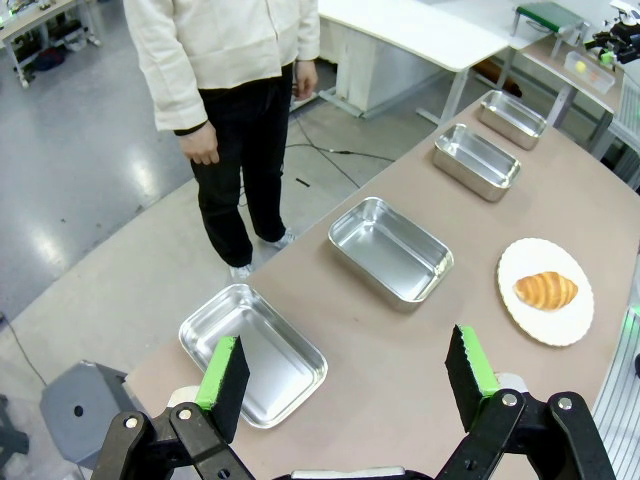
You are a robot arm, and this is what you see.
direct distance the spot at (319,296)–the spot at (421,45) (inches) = 40.9
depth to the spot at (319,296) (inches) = 21.9
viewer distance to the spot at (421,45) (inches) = 44.2
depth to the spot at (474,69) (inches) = 108.2
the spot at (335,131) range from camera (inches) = 86.1
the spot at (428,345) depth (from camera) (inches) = 20.5
